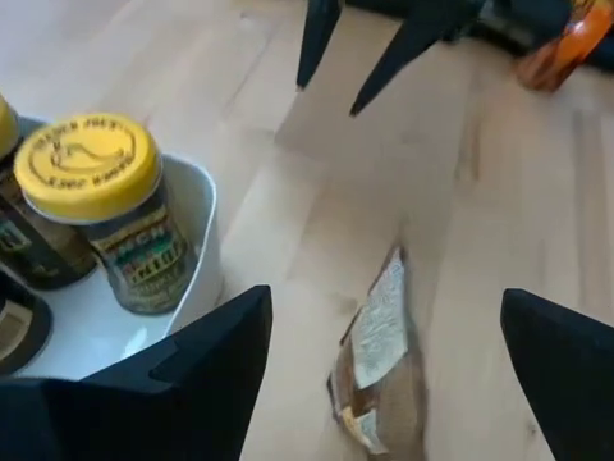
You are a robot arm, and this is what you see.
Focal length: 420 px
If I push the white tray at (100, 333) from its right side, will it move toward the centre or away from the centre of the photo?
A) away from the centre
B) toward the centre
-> A) away from the centre
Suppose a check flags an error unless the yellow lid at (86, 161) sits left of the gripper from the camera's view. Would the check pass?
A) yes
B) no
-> A) yes
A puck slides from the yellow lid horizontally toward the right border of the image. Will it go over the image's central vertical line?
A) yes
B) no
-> A) yes
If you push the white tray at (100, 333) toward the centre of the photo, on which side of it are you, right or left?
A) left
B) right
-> A) left
